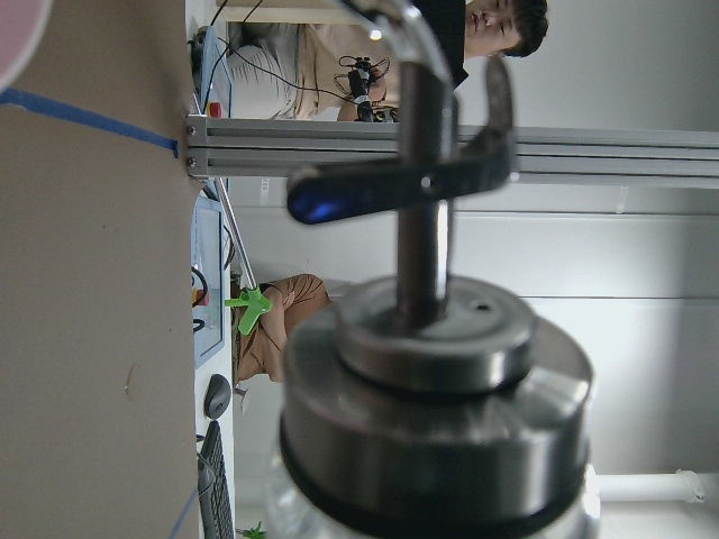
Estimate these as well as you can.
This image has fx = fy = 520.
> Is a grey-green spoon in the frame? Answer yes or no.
No.
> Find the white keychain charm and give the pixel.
I don't see the white keychain charm anywhere in the frame.
> Estimate the distance between the camera and the spot at x=422, y=343.
Around 0.149 m.
